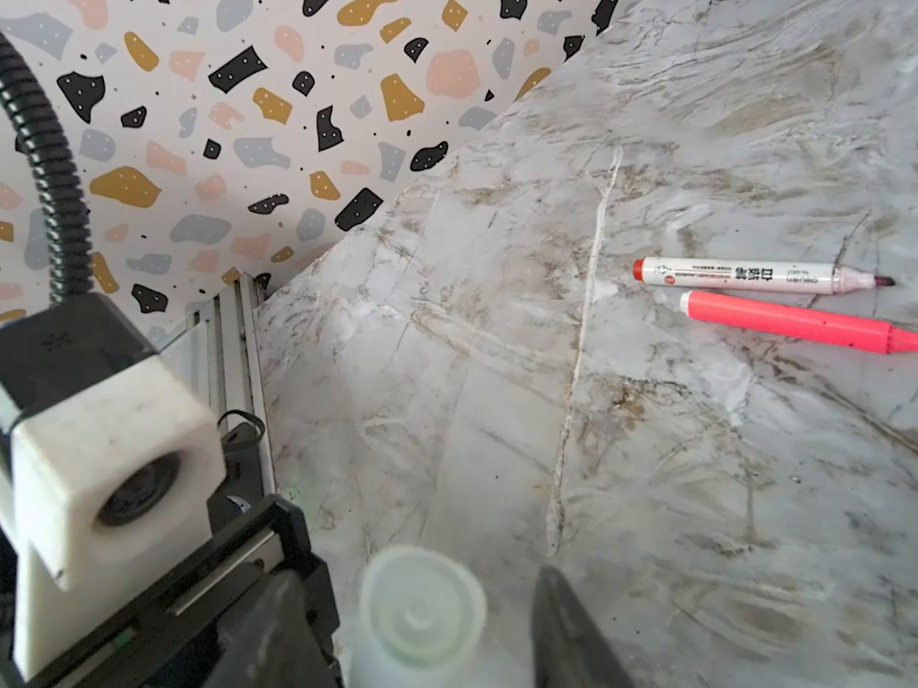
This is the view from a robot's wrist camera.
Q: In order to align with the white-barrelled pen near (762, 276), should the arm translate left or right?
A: right
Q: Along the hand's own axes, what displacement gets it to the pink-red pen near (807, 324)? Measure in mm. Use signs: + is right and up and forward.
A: 203, -73, 192
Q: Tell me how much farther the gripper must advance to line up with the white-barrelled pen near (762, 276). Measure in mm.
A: 226
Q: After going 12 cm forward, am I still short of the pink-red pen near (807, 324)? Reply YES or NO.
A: YES.
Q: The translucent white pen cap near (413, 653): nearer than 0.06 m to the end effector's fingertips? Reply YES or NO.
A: YES.
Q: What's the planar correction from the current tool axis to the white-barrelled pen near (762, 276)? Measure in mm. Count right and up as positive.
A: 196, -65
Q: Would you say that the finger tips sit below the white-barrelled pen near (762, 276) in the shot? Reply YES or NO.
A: YES.
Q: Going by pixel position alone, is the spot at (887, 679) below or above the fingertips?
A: Below.
